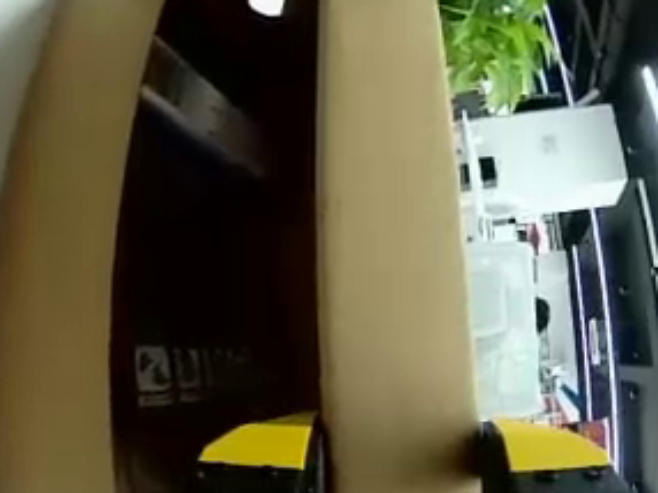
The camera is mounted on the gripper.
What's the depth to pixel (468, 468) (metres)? The depth is 0.104 metres.
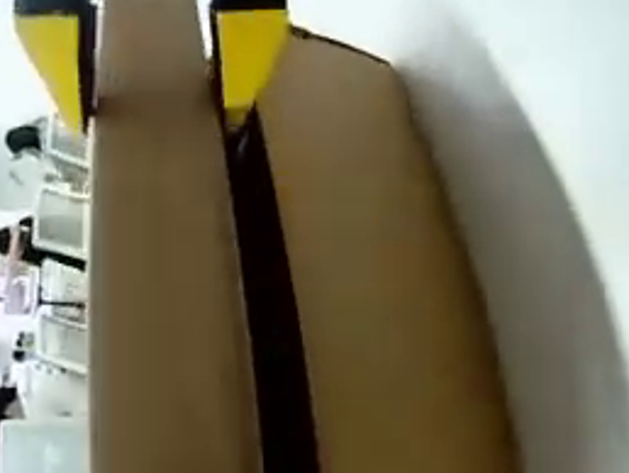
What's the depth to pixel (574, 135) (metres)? The depth is 0.172 metres.
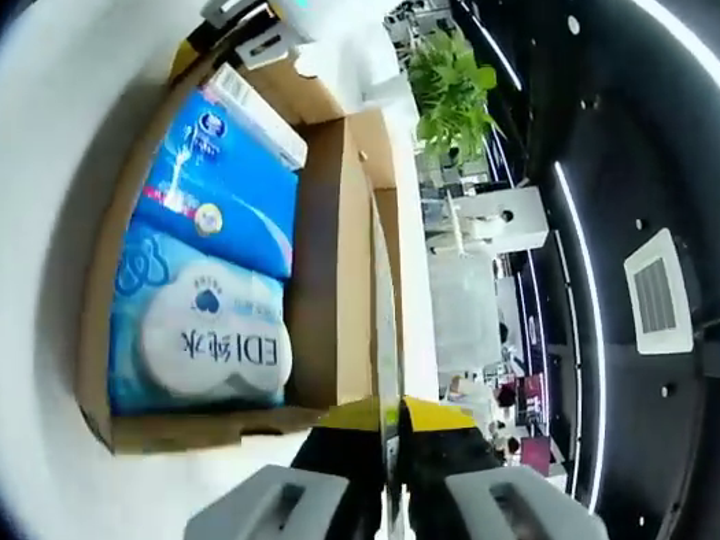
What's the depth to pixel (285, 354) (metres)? The depth is 0.200 metres.
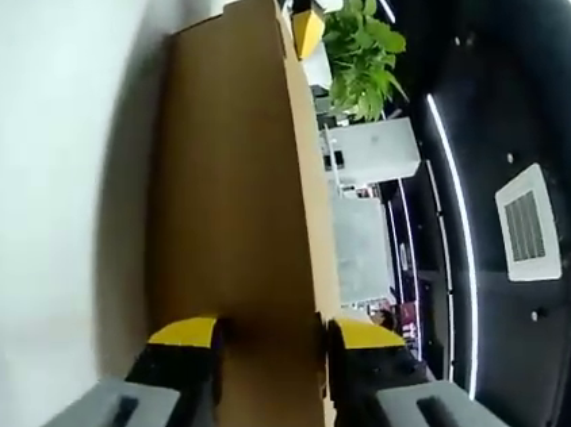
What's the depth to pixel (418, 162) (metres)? The depth is 4.949 metres.
